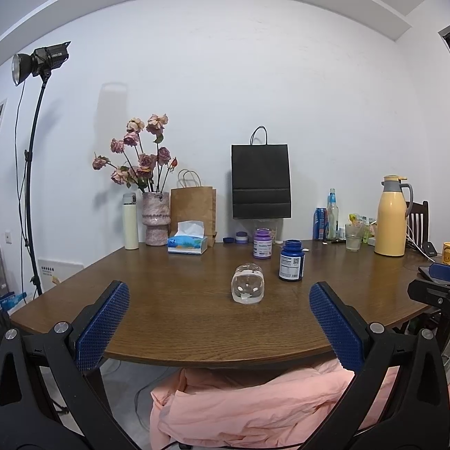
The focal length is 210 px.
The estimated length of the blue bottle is 0.103 meters.
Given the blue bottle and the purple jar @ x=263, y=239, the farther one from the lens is the purple jar.
